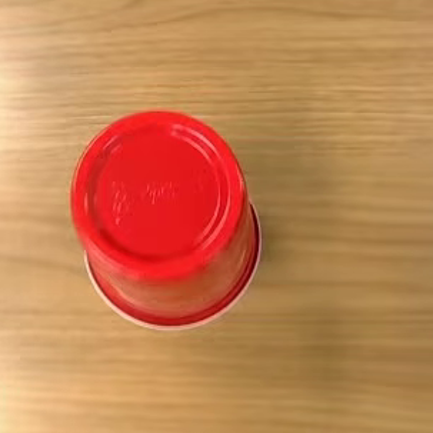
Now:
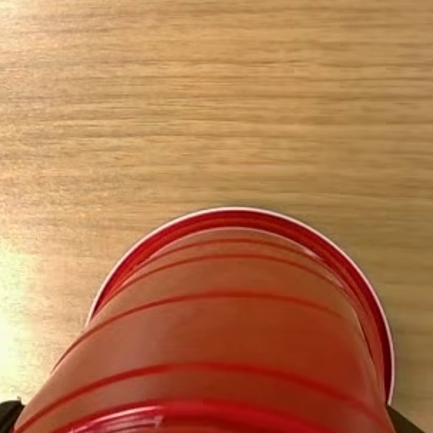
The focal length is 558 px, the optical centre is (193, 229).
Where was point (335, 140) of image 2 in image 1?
[222, 122]
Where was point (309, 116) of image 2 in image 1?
[208, 111]
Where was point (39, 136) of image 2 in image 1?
[65, 125]
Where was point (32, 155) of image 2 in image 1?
[60, 135]
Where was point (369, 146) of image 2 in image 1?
[239, 124]
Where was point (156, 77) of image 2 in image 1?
[128, 94]
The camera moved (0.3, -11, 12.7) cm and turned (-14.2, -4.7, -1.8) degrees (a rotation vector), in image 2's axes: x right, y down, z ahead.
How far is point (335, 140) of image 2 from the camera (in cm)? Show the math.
Same point in image 1: (222, 122)
Lens distortion: small
Without the rotation = (222, 122) rotated by (14.2, 4.7, 1.8) degrees = (279, -32)
Shift in y = -32 - 140 = -172 px
Pixels from centre = -32 - 229 = -261 px
Depth = (focal length * move down - pixels from centre * move ahead) / shift = (558 * (-11) - (-261) * 12.7) / (-172) = (-6138 - (-3314.7)) / (-172) = -2823.3 / (-172) = 16.4 cm
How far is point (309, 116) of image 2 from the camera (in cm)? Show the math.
Same point in image 1: (208, 111)
Lens distortion: small
Without the rotation = (208, 111) rotated by (14.2, 4.7, 1.8) degrees = (264, -45)
Shift in y = -45 - 116 = -161 px
Pixels from centre = -45 - 229 = -274 px
Depth = (focal length * move down - pixels from centre * move ahead) / shift = (558 * (-11) - (-274) * 12.7) / (-161) = (-6138 - (-3479.8)) / (-161) = -2658.2 / (-161) = 16.5 cm
